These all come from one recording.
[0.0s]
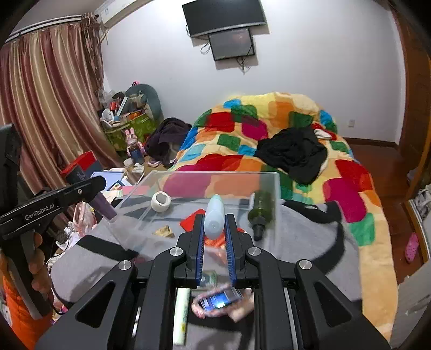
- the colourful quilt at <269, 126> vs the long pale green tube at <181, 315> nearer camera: the long pale green tube
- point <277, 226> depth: 173 mm
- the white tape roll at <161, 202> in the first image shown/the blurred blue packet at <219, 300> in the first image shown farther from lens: the white tape roll
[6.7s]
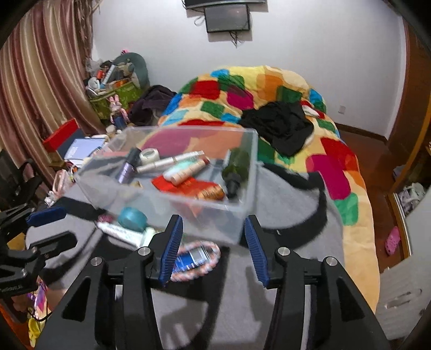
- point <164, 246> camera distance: 80 mm
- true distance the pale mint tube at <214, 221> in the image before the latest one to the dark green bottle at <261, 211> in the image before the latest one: 160 mm
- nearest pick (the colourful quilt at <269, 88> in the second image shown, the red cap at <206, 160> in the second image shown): the red cap
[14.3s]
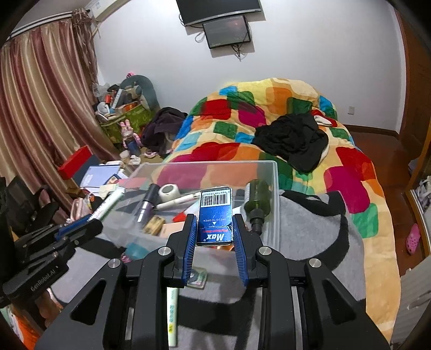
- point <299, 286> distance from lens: 61 mm
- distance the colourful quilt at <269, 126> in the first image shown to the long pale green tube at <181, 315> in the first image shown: 836 mm
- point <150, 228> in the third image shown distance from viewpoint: 257 mm
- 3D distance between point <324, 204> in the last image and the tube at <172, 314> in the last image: 266 mm
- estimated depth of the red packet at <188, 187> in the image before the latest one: 241 mm
